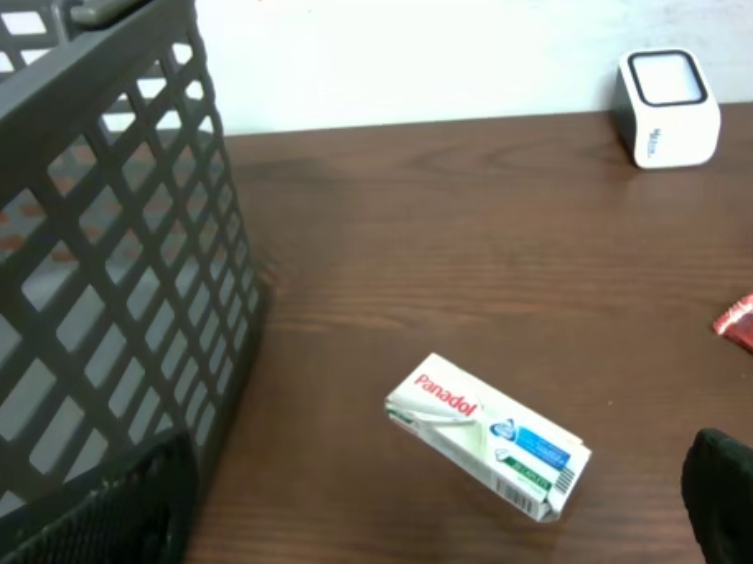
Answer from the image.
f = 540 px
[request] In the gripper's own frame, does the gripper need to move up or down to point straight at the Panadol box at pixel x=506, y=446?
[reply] It's down.
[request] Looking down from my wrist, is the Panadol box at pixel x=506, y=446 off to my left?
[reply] No
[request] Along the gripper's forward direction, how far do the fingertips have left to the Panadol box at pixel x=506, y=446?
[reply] About 0.18m, forward only.
